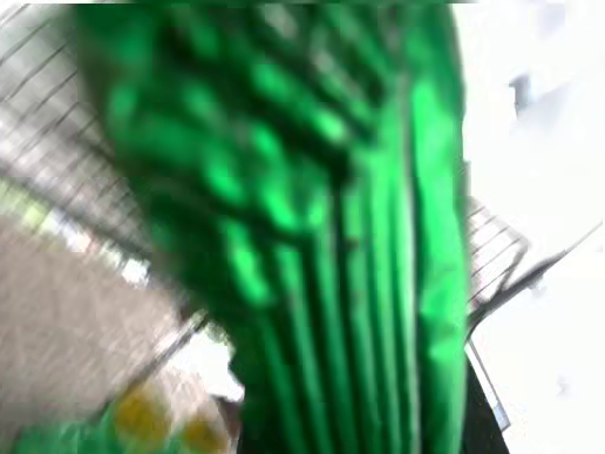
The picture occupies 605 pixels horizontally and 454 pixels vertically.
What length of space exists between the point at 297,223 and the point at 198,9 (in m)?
0.071

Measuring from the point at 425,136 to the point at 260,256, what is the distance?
2.9 centimetres

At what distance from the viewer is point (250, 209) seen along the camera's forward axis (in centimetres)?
6.8

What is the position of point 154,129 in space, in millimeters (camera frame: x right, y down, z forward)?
(-34, -22, 106)

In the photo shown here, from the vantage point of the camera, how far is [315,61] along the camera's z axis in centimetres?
7.9

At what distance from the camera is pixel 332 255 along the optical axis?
61 mm

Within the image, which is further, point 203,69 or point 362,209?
point 203,69

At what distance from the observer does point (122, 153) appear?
0.123m

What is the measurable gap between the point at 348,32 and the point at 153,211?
5.2 centimetres

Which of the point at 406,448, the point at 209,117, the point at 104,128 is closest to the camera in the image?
the point at 406,448

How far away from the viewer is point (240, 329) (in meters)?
0.062

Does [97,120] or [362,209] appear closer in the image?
[362,209]

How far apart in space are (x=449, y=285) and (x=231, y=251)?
0.031 metres

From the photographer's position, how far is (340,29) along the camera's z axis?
87mm

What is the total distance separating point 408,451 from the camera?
55mm

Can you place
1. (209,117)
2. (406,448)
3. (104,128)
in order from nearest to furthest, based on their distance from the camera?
(406,448) < (209,117) < (104,128)

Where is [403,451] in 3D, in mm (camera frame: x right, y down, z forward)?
(12, 27, 55)

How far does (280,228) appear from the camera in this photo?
2.54 inches

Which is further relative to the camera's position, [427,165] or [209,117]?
[209,117]

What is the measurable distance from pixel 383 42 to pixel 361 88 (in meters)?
0.019

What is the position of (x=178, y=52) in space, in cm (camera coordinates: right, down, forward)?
(-2.9, -4.1, 10.8)

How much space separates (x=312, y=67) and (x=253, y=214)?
0.083 ft

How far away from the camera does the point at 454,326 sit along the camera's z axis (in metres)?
0.060
